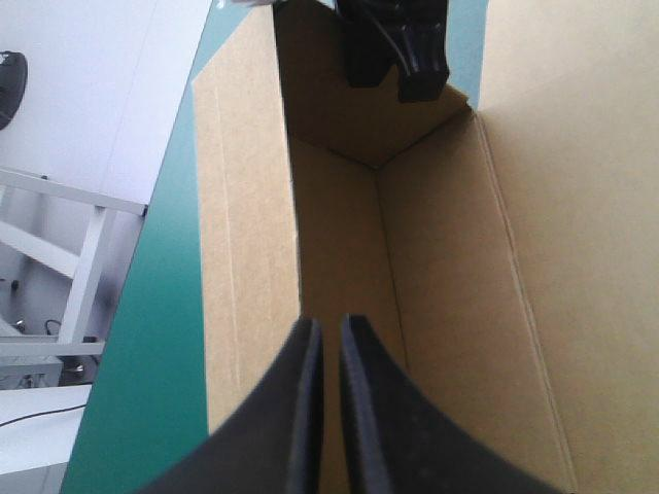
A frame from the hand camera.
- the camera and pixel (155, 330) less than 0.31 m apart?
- No
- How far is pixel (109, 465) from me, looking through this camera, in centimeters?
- 53.4 cm
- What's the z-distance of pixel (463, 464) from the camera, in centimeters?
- 6.3 cm
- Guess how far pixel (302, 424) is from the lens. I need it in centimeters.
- 7.5 cm
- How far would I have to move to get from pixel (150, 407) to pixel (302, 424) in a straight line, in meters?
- 0.499 m
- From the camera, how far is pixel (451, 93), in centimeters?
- 28.4 cm
